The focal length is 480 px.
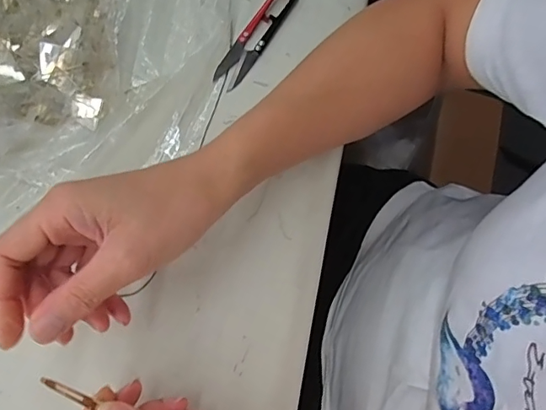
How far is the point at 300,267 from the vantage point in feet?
1.127

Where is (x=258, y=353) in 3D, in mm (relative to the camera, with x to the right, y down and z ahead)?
(-11, 101, 328)

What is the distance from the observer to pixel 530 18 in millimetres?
281

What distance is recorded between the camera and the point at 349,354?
1.384ft

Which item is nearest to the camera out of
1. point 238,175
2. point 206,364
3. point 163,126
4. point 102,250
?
point 102,250

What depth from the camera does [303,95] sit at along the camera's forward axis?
0.996 ft

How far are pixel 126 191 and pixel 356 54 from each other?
0.565 ft

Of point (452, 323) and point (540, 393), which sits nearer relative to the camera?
point (540, 393)

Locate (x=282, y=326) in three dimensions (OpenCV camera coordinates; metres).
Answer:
(0.006, 0.083, 0.333)

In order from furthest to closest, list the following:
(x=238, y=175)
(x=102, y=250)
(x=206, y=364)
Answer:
(x=206, y=364), (x=238, y=175), (x=102, y=250)

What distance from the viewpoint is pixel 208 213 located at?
0.259 m

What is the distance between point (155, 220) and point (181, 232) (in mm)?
15

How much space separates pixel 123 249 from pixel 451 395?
0.233m

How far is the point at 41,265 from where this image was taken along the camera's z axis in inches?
9.99

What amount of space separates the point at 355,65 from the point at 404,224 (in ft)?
0.698

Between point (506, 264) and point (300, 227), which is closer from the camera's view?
point (506, 264)

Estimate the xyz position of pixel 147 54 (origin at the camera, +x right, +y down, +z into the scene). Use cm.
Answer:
(-9.9, -11.8, 36.8)

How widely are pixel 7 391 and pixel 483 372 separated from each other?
305 millimetres

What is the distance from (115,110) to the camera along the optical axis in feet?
1.153

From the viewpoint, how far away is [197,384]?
32.1cm

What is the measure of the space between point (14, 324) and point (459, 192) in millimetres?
428

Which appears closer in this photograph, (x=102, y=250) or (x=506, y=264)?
(x=102, y=250)

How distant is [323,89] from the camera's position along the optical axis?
0.307 meters
